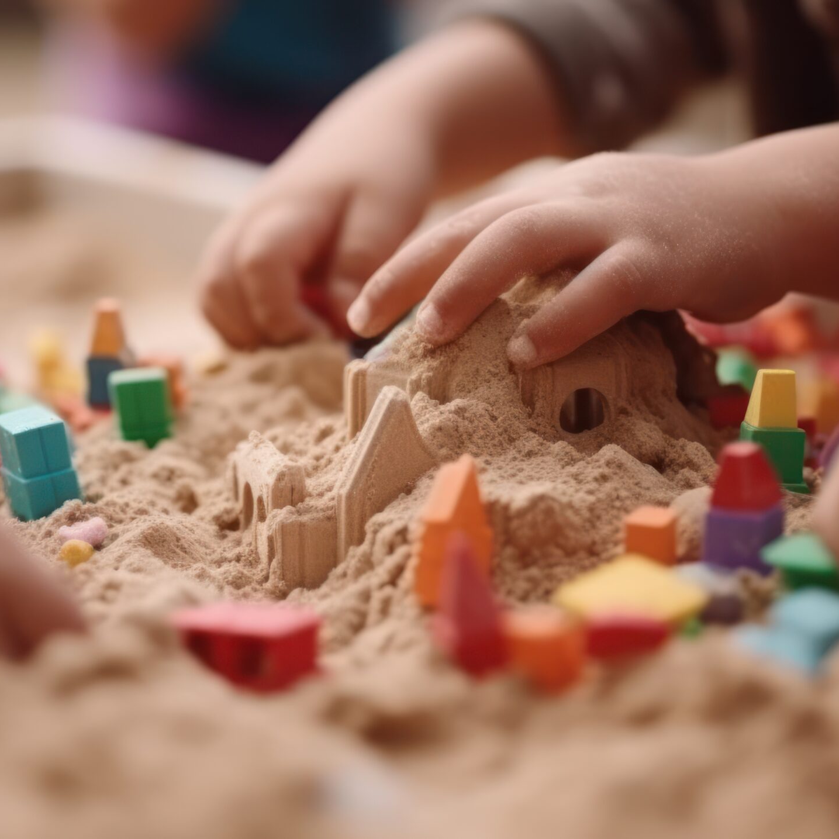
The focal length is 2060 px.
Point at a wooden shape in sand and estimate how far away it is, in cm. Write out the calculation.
Position in the image: (379, 465)
Edge pixels: (337, 559), (409, 397)
Apparent size = sqrt((409 - 337)^2 + (559 - 397)^2) = 177 px
Physical size: about 5.6 cm
Distance from the camera = focal length * physical size / apparent size = 2060 * 5.6 / 177 = 65.2 cm
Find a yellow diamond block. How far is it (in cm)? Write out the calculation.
Position in the image: (632, 591)
Edge pixels: (556, 590), (705, 596)
Apparent size = sqrt((705 - 556)^2 + (596 - 590)^2) = 149 px
Physical size: about 4.1 cm
Distance from the camera = focal length * physical size / apparent size = 2060 * 4.1 / 149 = 56.7 cm
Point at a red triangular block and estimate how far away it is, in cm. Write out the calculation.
Position in the image: (468, 614)
Edge pixels: (454, 532), (480, 676)
Apparent size = sqrt((480 - 454)^2 + (676 - 532)^2) = 146 px
Physical size: about 3.9 cm
Distance from the camera = focal length * physical size / apparent size = 2060 * 3.9 / 146 = 55.0 cm
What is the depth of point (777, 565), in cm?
57.9
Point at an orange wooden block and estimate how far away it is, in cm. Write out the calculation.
Position in the image: (448, 521)
Edge pixels: (430, 606), (470, 455)
Apparent size = sqrt((470 - 430)^2 + (606 - 455)^2) = 156 px
Physical size: about 4.6 cm
Distance from the camera = focal length * physical size / apparent size = 2060 * 4.6 / 156 = 60.7 cm
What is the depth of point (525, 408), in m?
0.673
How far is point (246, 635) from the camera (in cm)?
55.7
